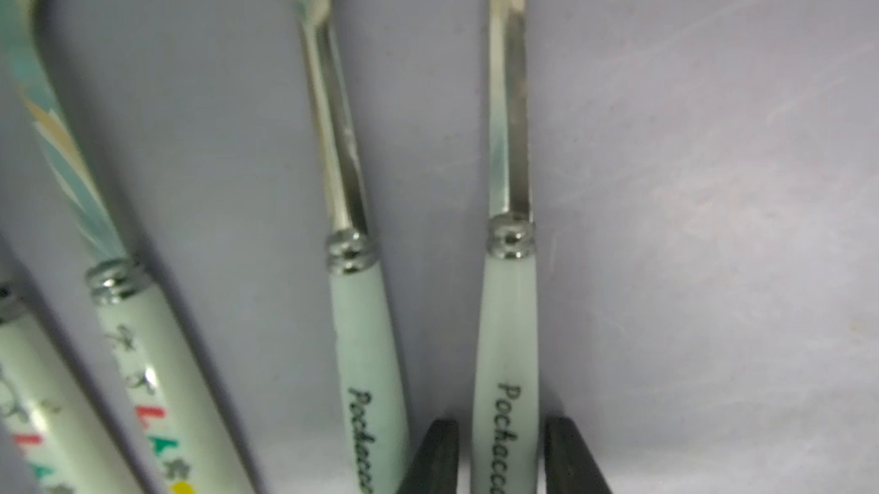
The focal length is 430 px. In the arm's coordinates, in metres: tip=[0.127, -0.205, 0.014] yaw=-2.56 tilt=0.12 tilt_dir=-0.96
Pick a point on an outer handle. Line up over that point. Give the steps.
Outer handle: pixel (508, 317)
Where the gripper would land: (500, 435)
Offset right in the picture ≈ 0.002 m
Offset up in the picture ≈ 0.034 m
Picture right, in the arm's axes = (cos(yaw), sin(yaw)) = (cos(-2.56), sin(-2.56)) = (-0.836, -0.549)
Picture up, in the arm's axes = (-sin(yaw), cos(yaw)) = (0.549, -0.836)
Move = offset right · picture right + offset up · picture up = 0.002 · (-0.836, -0.549) + 0.034 · (0.549, -0.836) = (0.017, -0.030) m
New position = tip + move = (0.127, -0.205) + (0.017, -0.030) = (0.144, -0.235) m
Distance to move = √(0.017² + (-0.030)²) = 0.034 m
Lined up to begin with (within 0.02 m)? 0.034 ≥ 0.02, so no
